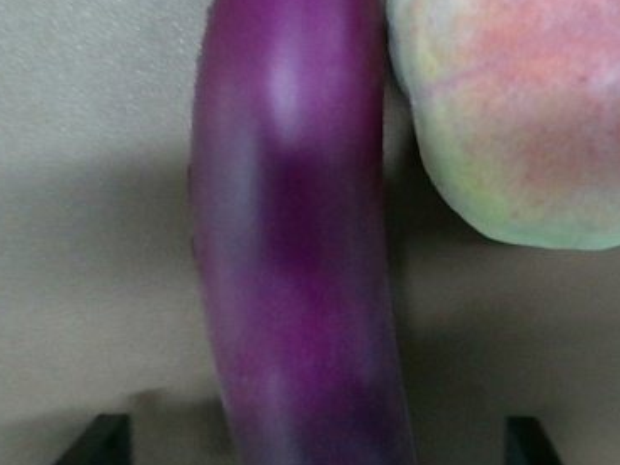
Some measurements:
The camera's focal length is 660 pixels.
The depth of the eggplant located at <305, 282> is 12.5 cm.
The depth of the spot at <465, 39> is 10.7 cm.
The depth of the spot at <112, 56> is 14.7 cm.
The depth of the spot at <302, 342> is 12.8 cm.
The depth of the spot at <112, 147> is 15.0 cm.
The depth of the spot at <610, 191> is 10.7 cm.
